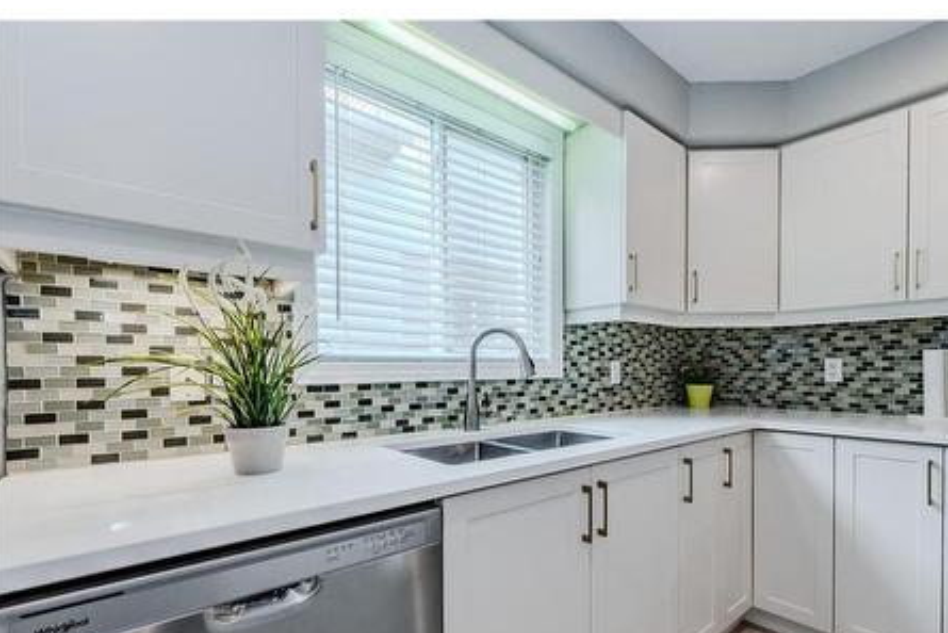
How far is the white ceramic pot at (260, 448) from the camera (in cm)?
104.0
